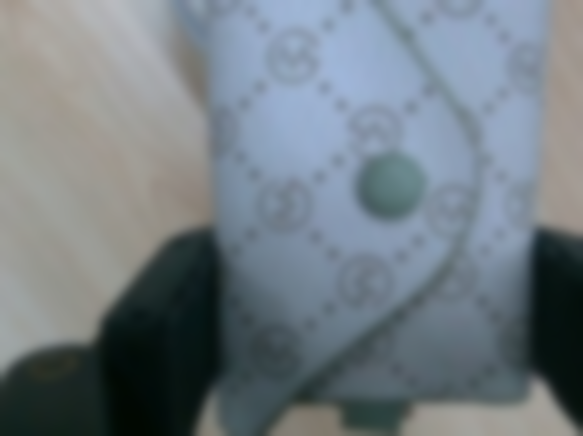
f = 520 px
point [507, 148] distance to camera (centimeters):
7.7
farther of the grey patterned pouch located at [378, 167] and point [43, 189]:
point [43, 189]
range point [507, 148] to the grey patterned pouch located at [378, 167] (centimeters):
2.1
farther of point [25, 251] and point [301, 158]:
point [25, 251]
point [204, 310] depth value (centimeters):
7.9
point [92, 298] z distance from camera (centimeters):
23.4
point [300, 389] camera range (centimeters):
8.0
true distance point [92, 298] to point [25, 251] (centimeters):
3.5
